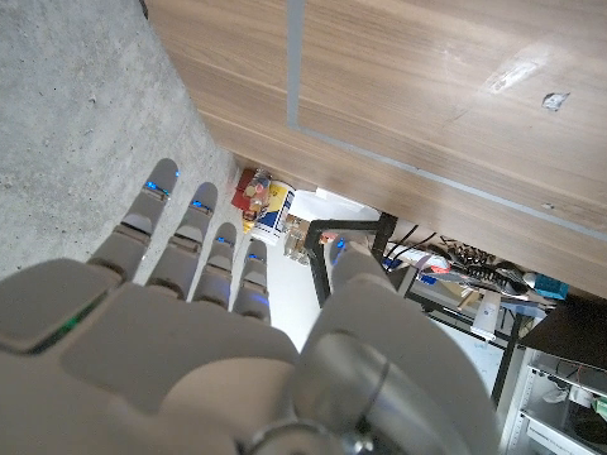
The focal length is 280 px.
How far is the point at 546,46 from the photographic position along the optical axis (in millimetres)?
264

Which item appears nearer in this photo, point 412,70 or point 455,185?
point 412,70

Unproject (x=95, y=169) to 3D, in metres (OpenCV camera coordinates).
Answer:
(-0.310, -0.079, 0.378)

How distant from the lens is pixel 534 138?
1.185 ft

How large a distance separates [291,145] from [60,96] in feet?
1.303

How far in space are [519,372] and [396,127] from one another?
2.548 meters

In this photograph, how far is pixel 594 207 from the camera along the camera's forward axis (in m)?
0.444

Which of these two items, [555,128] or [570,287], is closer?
[555,128]

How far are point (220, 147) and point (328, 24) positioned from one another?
581 mm

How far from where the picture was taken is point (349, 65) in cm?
34.4

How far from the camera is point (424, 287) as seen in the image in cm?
214.8

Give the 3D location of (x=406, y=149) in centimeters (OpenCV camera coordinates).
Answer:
(15.5, -11.1, 46.8)

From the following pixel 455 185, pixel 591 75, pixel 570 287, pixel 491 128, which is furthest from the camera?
pixel 570 287

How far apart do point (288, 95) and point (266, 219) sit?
23.54 inches

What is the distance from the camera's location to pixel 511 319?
2008mm

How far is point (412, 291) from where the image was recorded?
7.148 ft

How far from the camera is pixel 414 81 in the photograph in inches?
13.31

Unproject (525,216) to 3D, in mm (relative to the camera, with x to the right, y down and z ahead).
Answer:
(365, -16, 531)

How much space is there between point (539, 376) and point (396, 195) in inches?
91.68

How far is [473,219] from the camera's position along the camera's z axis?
61.3 centimetres

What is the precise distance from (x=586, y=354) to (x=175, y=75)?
3.770 ft

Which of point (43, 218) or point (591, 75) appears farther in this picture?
point (43, 218)

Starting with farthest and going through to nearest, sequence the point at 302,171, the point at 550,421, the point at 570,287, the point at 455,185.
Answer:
1. the point at 550,421
2. the point at 570,287
3. the point at 302,171
4. the point at 455,185
